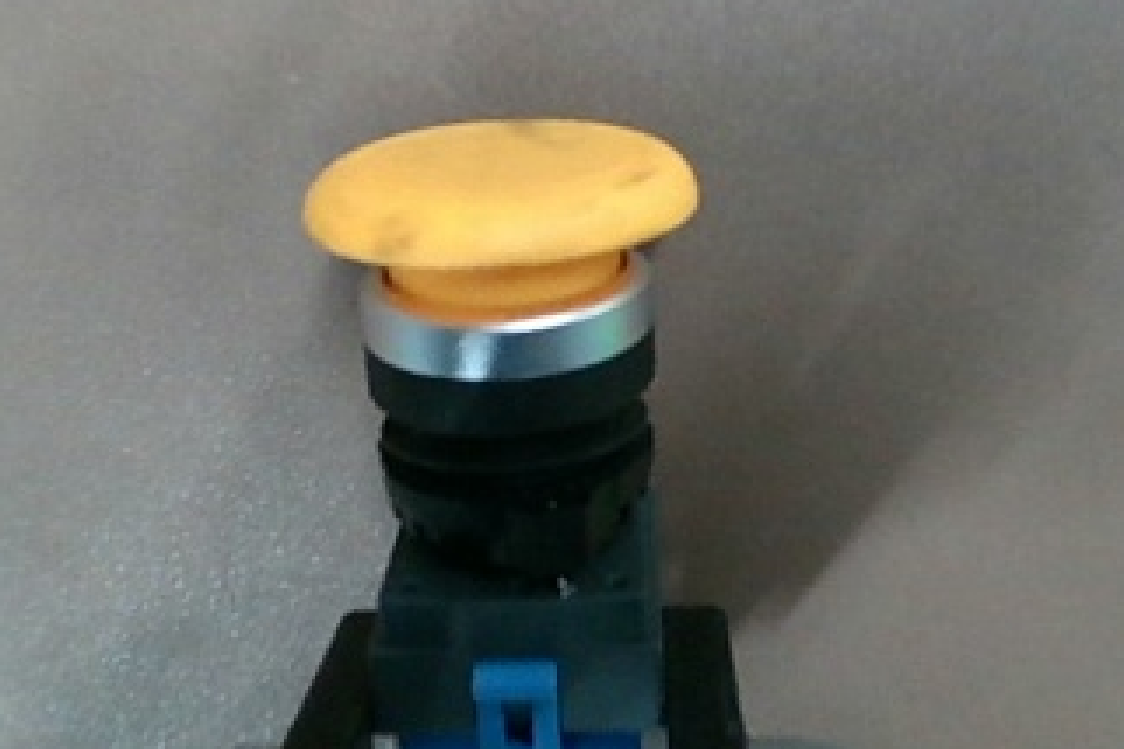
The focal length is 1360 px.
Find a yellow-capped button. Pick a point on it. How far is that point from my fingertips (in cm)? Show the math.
Where the fingertips would meet: at (531, 680), depth: about 16.4 cm
Yellow-capped button: at (498, 215), depth: about 12.2 cm
Ahead = object depth - fingertip depth = 12.2 - 16.4 = -4.2 cm
Right of the fingertips: about 0.0 cm
Down from the fingertips: about -5.7 cm
Straight-line distance = sqrt(ahead^2 + right^2 + down^2) = sqrt((-4.2)^2 + 0.0^2 + (-5.7)^2) = 7.1 cm
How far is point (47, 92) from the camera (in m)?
0.17
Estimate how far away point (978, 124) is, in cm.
16.2
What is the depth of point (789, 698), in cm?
17.5
